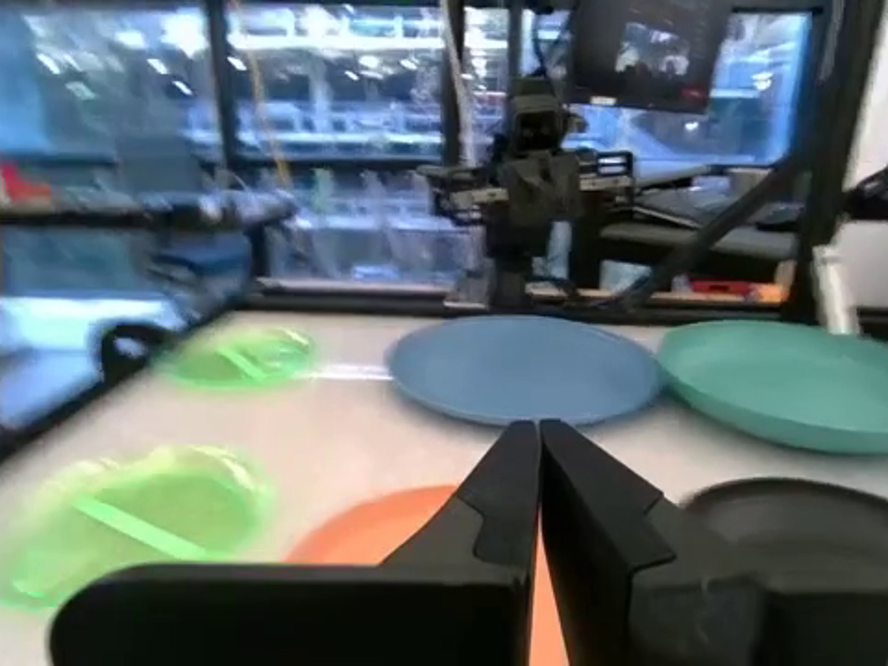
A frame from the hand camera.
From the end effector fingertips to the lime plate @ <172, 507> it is 34.7 cm.
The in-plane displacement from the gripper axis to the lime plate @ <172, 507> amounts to 20.4 cm left and 17.4 cm down.
